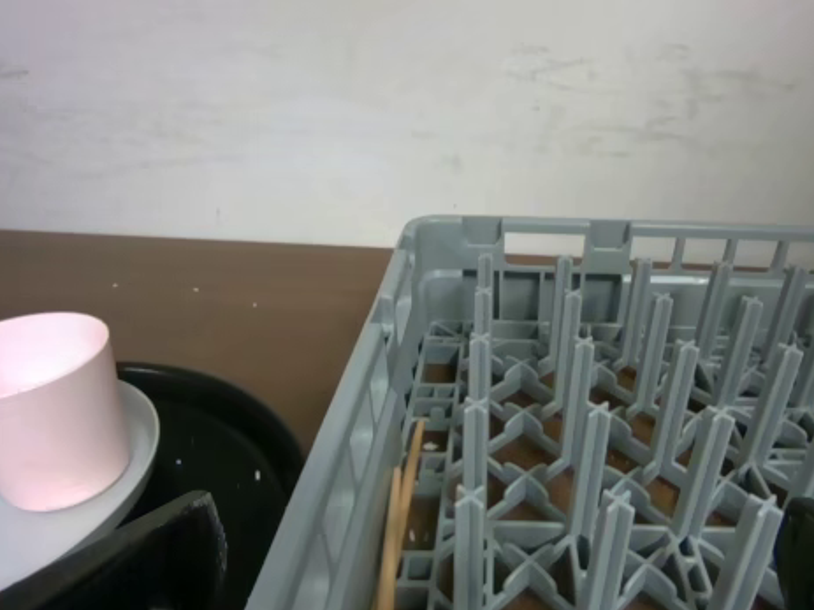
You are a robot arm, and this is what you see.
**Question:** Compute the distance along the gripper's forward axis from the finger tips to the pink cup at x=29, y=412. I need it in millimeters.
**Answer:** Roughly 140 mm.

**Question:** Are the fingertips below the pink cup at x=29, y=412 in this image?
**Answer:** Yes.

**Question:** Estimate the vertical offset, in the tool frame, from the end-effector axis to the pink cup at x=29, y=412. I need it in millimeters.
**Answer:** 75 mm down.

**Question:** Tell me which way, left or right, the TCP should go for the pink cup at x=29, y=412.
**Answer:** Left.

